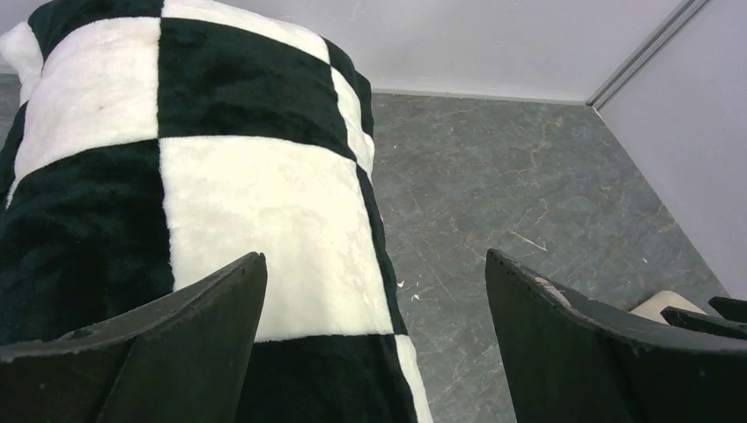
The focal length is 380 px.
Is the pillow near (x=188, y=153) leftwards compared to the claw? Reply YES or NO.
YES
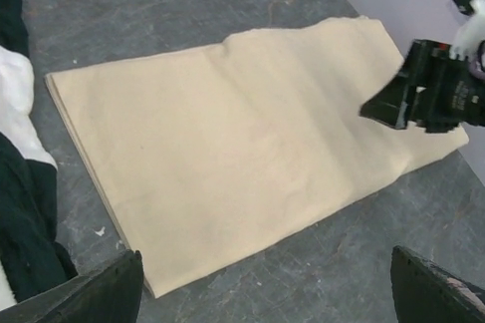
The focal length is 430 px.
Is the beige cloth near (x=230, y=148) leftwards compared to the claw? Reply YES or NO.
YES
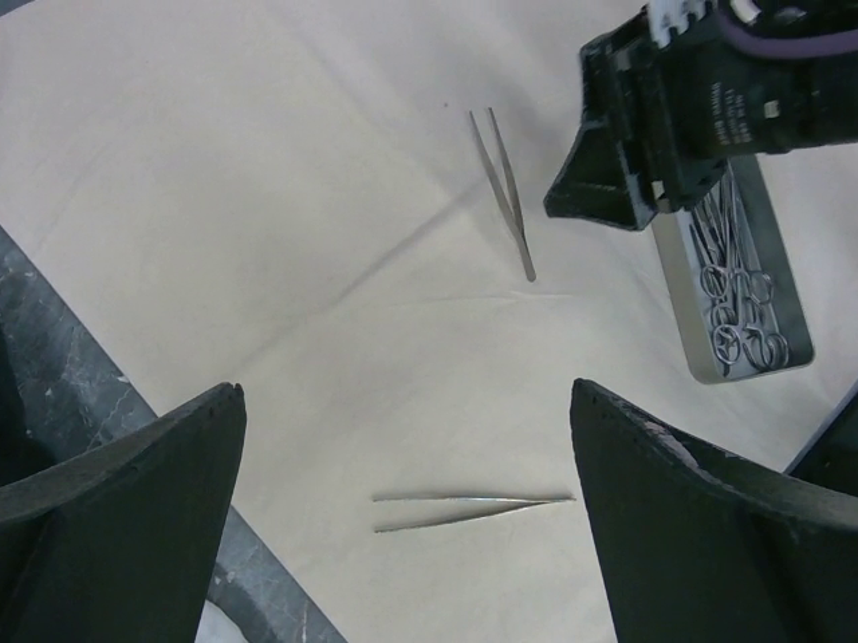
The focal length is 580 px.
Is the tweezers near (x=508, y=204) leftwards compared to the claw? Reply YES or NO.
NO
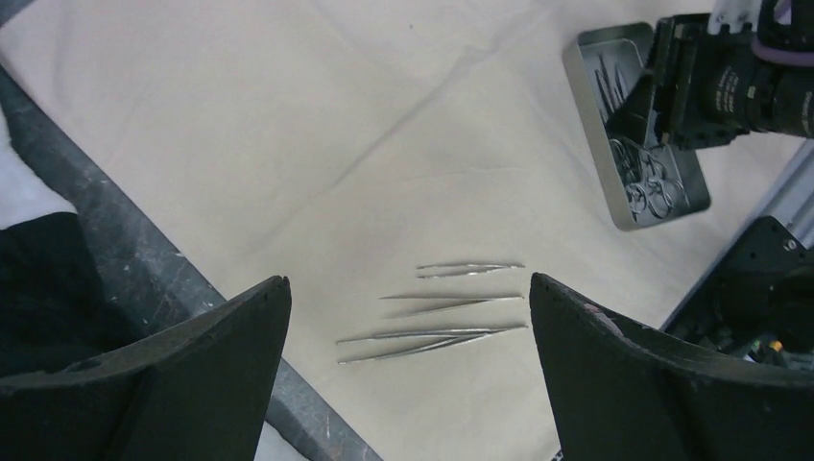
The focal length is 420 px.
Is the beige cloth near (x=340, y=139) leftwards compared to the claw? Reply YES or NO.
YES
